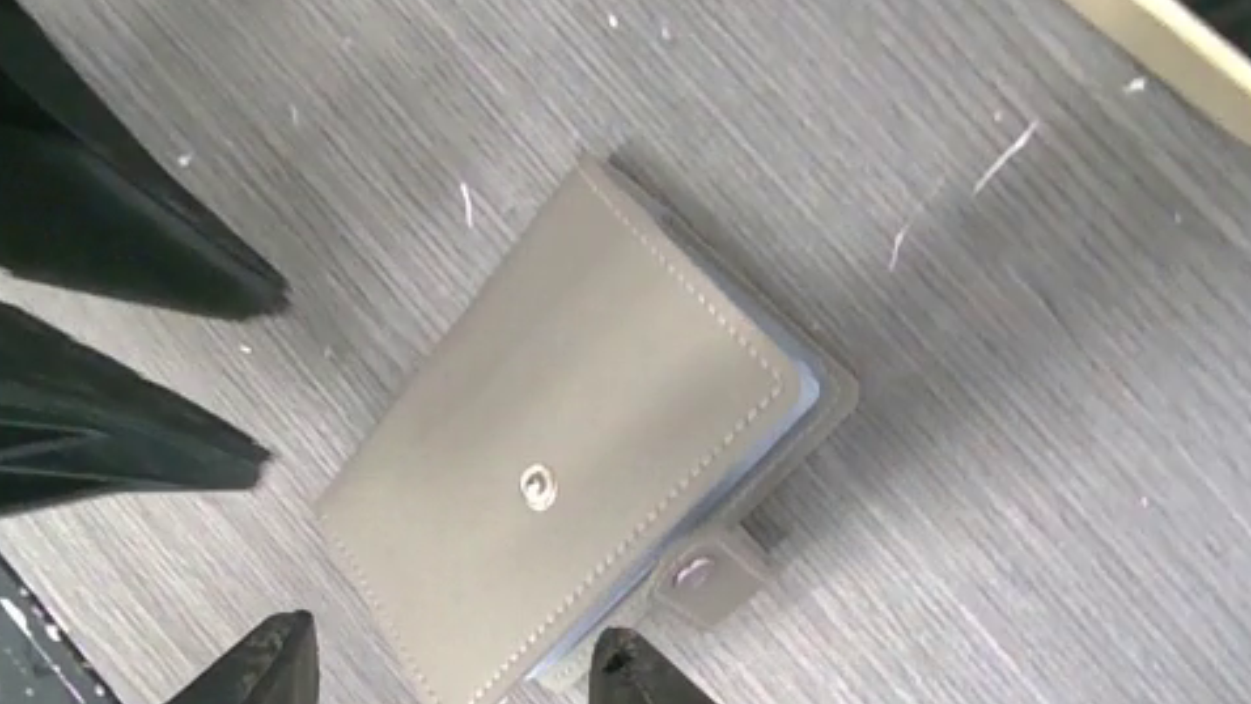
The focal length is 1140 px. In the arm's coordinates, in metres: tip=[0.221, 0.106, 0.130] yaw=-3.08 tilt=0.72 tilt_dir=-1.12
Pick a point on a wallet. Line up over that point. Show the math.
Wallet: pixel (618, 399)
Spot straight below the gripper: (575, 525)
Error right in the picture: about 0.008 m
Error up in the picture: about 0.025 m
Picture right, in the arm's axes = (cos(yaw), sin(yaw)) = (cos(-3.08), sin(-3.08)) = (-0.998, -0.062)
Picture up, in the arm's axes = (-sin(yaw), cos(yaw)) = (0.062, -0.998)
Move = error right * picture right + error up * picture up = 0.008 * (-0.998, -0.062) + 0.025 * (0.062, -0.998) = (-0.006, -0.025) m
Goal = tip + move = (0.221, 0.106) + (-0.006, -0.025) = (0.215, 0.081) m
Length of the move = sqrt((-0.006)^2 + (-0.025)^2) = 0.026 m
Lined up already (within 0.02 m)? 0.026 >= 0.02, so no
